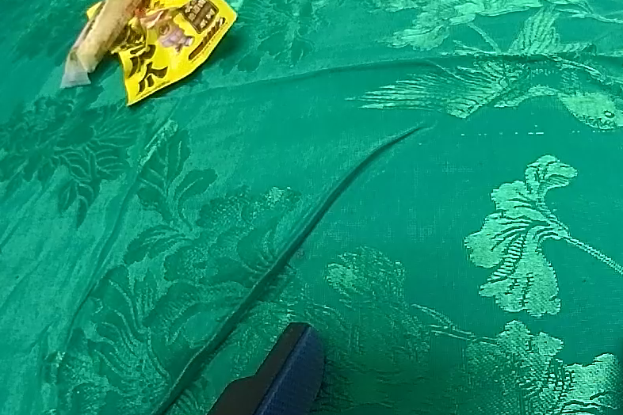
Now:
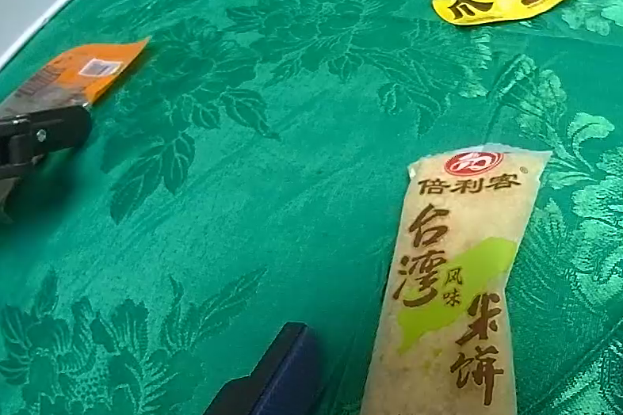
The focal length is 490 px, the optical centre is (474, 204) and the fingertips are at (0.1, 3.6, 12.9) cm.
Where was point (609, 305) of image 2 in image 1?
[172, 365]
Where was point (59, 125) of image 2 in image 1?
out of view
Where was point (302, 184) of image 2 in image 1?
[9, 289]
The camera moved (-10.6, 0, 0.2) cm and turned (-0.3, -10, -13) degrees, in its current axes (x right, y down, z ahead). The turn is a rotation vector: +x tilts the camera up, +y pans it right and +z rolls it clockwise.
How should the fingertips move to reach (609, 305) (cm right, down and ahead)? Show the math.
In image 1: (172, 365)
Lens distortion: too large to triangulate
Depth by eye ≈ 12.6 cm
Right of the camera ≈ 3.6 cm
Down from the camera ≈ 2.7 cm
From the fingertips = (right, down, depth) - fingertips = (3.6, 2.7, 12.6) - (0.1, 3.6, 12.9) = (3.5, -0.9, -0.3) cm
Would closing now pinch that exact spot? maybe
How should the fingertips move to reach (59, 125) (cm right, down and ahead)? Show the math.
In image 1: out of view, so can't triangulate
Depth by eye ≈ 14.9 cm
Right of the camera ≈ -17.5 cm
Down from the camera ≈ -3.3 cm
From the fingertips = (right, down, depth) - fingertips = (-17.5, -3.3, 14.9) - (0.1, 3.6, 12.9) = (-17.6, -6.9, 2.0) cm
Would closing now pinch that exact spot? no
